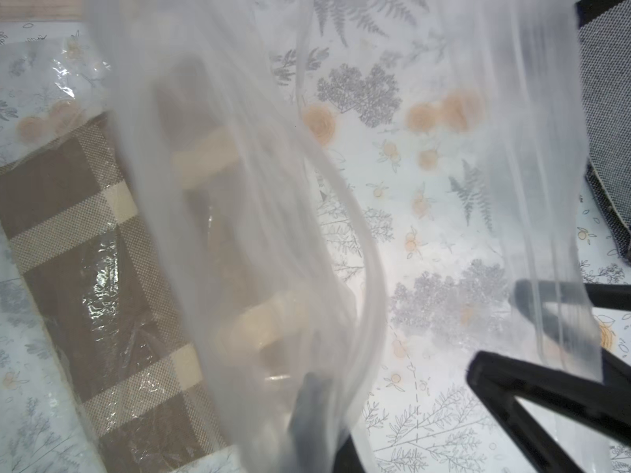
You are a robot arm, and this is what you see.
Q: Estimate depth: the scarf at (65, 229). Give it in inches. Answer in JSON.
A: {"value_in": 9.6}
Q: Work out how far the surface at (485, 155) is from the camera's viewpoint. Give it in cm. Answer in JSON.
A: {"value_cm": 26.3}
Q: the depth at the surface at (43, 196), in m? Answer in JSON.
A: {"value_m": 0.244}
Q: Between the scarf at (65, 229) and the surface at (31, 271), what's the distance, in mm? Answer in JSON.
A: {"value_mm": 49}
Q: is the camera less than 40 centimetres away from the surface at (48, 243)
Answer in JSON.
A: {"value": true}
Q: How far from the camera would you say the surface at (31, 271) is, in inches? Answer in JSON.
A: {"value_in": 9.6}
